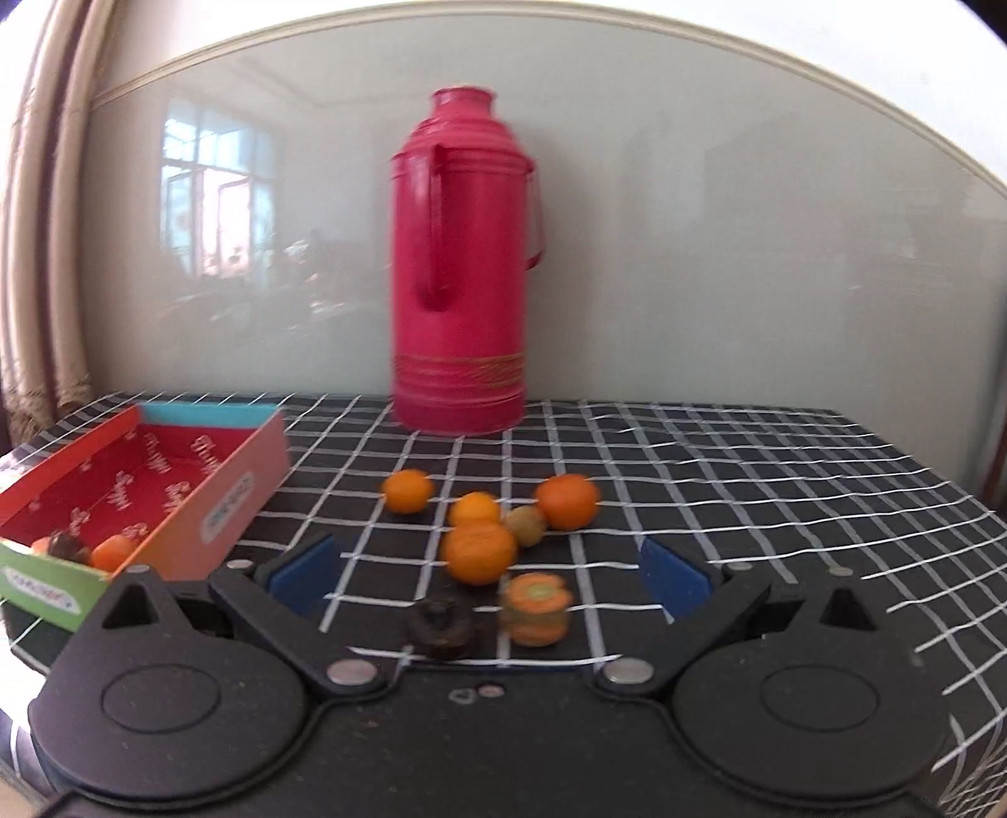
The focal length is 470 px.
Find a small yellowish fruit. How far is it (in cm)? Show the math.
Location: (527, 524)
Endpoints: (514, 508), (540, 541)
Apparent size = √((540 - 514)² + (541 - 508)²) = 42 px
Physical size ≈ 2.6 cm
Distance from the camera = focal length · physical size / apparent size = 470 · 2.6 / 42 = 29.1 cm
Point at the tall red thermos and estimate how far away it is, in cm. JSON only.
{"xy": [463, 265], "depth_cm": 40.7}
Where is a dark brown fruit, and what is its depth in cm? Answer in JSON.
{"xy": [441, 627], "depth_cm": 19.4}
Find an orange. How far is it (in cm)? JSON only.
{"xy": [114, 551], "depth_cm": 20.4}
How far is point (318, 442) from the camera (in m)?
0.44
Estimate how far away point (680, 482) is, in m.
0.37
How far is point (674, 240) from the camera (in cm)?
52.7
